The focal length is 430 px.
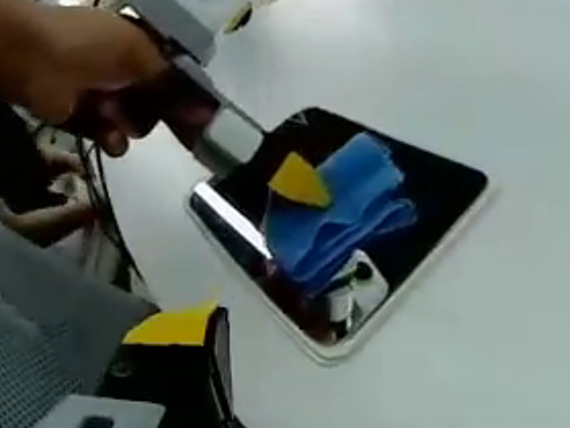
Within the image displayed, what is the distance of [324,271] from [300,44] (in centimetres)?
40.6

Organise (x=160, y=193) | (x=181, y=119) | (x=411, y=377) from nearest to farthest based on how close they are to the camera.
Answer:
(x=411, y=377), (x=181, y=119), (x=160, y=193)

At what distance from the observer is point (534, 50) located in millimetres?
351

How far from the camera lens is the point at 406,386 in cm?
20.0

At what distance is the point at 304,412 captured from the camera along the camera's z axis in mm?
214

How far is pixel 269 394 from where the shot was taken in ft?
0.753

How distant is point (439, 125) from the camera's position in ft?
1.069

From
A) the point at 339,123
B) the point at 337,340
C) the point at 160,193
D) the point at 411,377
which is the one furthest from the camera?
the point at 160,193

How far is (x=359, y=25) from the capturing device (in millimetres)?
549

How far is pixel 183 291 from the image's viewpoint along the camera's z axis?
12.64 inches

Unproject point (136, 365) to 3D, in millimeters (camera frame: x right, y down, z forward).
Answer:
(-38, 36, 95)

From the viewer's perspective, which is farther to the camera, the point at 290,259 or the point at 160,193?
the point at 160,193

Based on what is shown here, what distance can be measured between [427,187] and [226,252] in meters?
0.156

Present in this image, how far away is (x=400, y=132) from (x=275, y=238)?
141 mm

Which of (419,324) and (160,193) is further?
(160,193)

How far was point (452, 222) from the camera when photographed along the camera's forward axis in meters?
0.254

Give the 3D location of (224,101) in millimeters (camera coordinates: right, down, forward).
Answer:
(-38, -64, 252)

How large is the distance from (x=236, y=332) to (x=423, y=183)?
162mm

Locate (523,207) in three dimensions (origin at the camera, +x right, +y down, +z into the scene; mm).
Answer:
(146, 0, 239)

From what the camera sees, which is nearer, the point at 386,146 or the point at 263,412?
the point at 263,412

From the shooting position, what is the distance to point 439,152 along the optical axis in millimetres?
306

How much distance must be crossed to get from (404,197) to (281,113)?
20.4 centimetres

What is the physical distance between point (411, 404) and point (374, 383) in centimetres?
2.3
